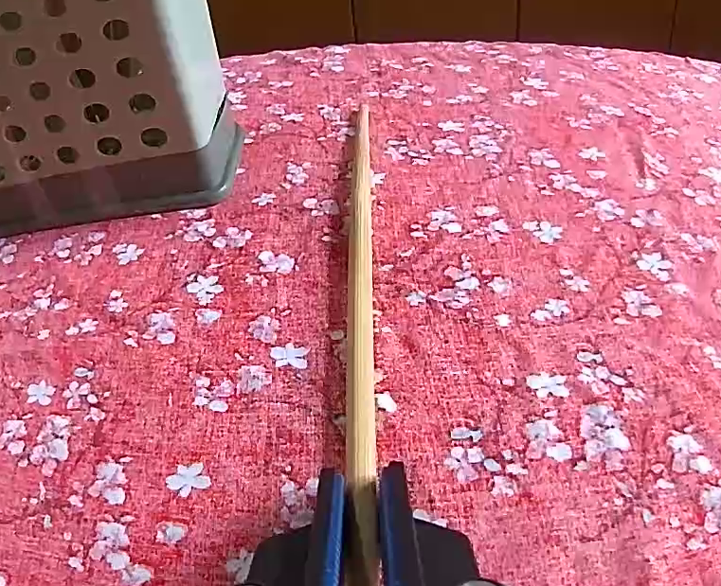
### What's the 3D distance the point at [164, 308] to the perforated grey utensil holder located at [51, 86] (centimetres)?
8.9

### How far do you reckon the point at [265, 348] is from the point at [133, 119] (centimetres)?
9.5

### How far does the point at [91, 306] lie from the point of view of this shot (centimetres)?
17.9

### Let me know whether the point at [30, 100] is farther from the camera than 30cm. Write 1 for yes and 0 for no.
0

